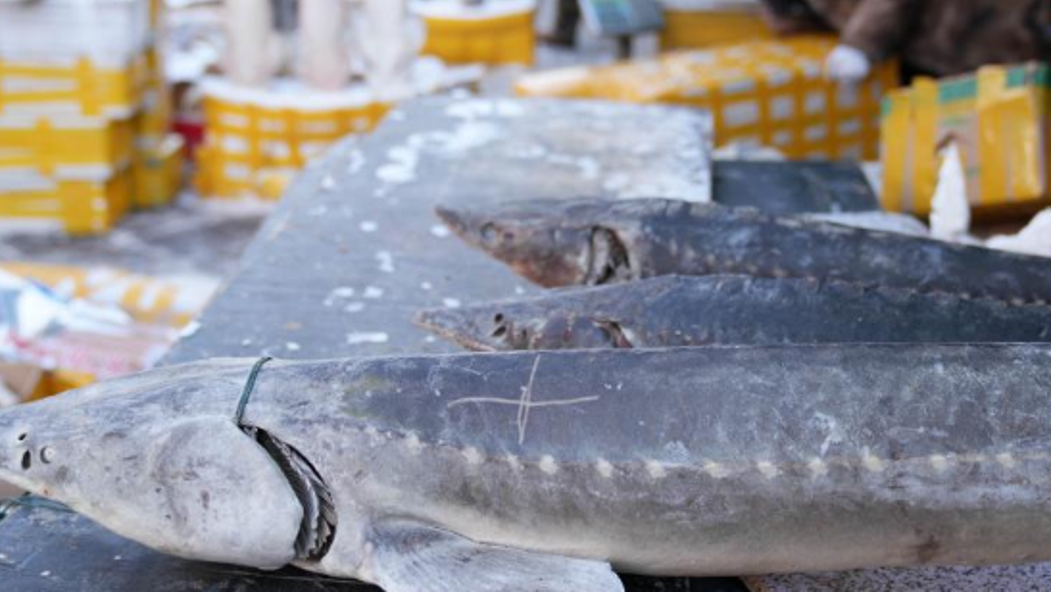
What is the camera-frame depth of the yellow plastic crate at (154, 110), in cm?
595.3
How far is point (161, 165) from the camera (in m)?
5.984
